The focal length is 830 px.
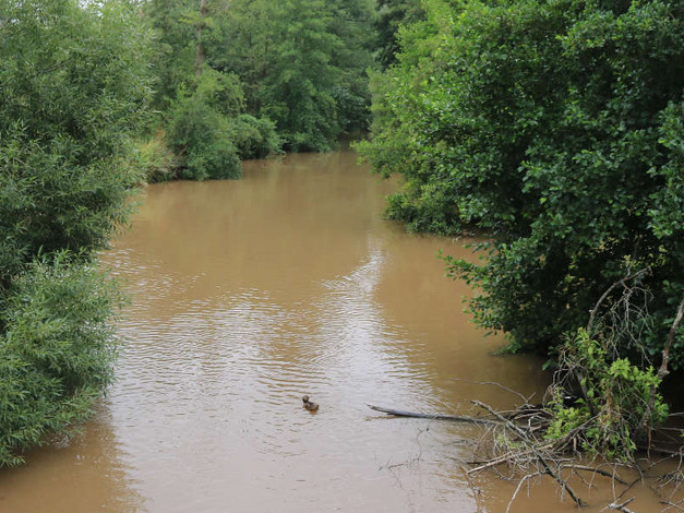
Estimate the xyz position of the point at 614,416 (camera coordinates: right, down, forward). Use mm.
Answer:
(2875, 1687, 8859)

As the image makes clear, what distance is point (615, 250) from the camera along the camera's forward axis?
10413mm

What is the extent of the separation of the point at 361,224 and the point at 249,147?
60.9 feet

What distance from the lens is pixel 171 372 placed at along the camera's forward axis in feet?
40.4

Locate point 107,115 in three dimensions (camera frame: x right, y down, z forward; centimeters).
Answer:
(-328, -198, 1154)

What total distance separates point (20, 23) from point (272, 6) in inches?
1394

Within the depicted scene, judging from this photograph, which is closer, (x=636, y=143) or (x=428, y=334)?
(x=636, y=143)

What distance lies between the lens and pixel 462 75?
10.9 metres

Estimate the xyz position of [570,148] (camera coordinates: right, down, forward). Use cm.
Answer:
(269, -127, 989)

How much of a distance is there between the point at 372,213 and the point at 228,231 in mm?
5877

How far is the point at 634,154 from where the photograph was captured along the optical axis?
29.6ft

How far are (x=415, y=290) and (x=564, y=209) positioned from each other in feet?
27.0

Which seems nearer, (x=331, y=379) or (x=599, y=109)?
(x=599, y=109)

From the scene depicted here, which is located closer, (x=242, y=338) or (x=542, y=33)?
(x=542, y=33)

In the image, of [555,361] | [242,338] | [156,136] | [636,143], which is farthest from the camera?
[156,136]

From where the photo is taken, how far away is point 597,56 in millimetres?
9989

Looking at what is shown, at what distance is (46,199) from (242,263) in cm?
918

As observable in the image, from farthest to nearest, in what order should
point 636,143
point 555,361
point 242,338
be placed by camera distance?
point 242,338 > point 555,361 > point 636,143

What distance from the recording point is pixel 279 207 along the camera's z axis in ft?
94.6

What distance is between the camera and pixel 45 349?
30.2ft

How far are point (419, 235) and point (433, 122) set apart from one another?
41.8 feet

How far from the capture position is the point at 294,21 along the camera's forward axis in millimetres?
46941

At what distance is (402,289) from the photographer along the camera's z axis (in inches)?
702
